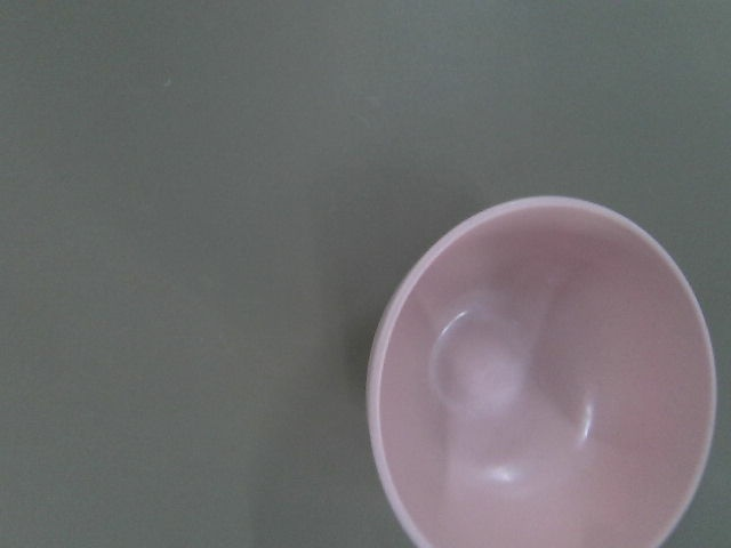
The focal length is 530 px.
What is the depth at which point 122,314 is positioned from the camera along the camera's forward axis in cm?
20.0

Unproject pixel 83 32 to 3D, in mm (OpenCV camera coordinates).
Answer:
(-107, -93, 200)

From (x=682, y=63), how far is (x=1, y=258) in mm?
323

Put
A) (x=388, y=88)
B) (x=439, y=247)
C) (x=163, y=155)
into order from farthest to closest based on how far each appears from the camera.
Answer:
(x=388, y=88) → (x=163, y=155) → (x=439, y=247)

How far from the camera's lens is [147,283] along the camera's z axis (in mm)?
203

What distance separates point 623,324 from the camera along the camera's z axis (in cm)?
22.5

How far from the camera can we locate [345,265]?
223mm

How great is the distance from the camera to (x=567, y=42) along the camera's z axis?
255 mm

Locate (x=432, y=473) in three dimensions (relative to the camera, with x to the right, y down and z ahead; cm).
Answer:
(2.7, 8.1, 21.9)

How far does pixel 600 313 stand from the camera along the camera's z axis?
0.229 metres

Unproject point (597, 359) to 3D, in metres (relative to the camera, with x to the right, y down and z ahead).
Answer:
(0.102, 0.036, 0.233)

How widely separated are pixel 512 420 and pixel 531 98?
14.9cm

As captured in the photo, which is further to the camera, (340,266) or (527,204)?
(340,266)

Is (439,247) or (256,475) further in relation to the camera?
(256,475)

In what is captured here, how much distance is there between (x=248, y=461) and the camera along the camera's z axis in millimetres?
210

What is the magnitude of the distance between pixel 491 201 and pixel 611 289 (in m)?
0.063

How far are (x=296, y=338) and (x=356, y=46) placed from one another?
0.417 ft

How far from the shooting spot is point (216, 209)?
0.210m

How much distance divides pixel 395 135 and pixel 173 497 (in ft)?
0.563

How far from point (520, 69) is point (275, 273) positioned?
148 millimetres

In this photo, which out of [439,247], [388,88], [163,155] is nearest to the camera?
[439,247]

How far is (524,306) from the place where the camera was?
0.779ft
